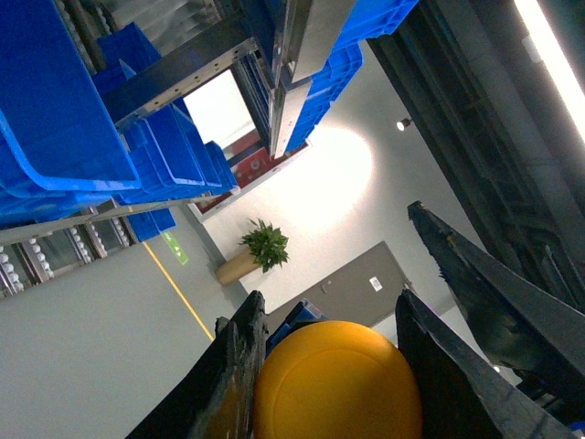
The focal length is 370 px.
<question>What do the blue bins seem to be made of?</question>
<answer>The blue bins seem to be made of plastic.</answer>
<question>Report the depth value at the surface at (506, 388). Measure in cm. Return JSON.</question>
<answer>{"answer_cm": 6.3}</answer>
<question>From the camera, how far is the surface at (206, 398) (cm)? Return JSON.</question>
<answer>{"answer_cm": 6.3}</answer>
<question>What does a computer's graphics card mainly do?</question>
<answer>It produces the images that are shown on the screen.</answer>
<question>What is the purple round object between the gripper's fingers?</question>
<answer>It's orange, not purple.</answer>
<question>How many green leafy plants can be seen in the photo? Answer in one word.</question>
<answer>One</answer>
